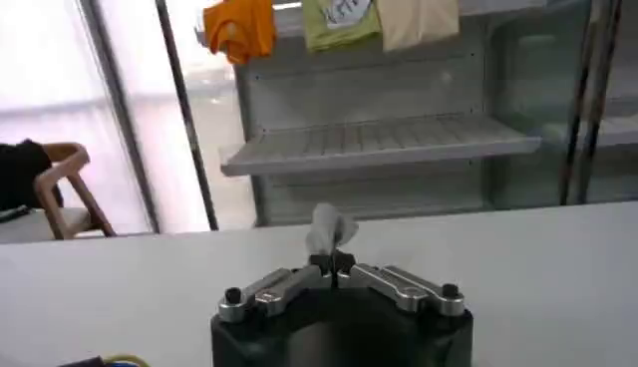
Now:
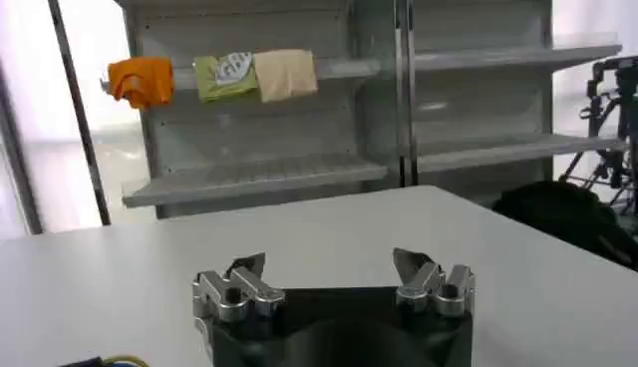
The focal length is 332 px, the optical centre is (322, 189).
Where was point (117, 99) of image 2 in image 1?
[213, 52]
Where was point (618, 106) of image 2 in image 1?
out of view
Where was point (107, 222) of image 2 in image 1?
[206, 195]
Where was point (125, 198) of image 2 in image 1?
[221, 166]
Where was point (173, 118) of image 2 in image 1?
[269, 71]
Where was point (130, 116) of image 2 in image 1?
[223, 68]
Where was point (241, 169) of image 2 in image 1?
[345, 132]
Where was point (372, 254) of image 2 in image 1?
out of view
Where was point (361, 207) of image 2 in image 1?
[605, 243]
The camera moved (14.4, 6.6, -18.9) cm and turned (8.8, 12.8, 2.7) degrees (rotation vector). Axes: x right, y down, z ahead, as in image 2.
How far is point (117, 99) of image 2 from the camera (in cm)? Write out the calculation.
In image 1: (213, 52)
Lens distortion: small
Corrected for the turn = (213, 52) rotated by (-8.8, -12.8, -2.7) degrees = (125, 105)
Disparity in x = 125 - 117 = 8 px, too small to triangulate
Estimated depth: about 102.5 cm
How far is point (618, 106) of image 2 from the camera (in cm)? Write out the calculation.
In image 1: out of view, so can't triangulate
Estimated depth: about 154.5 cm
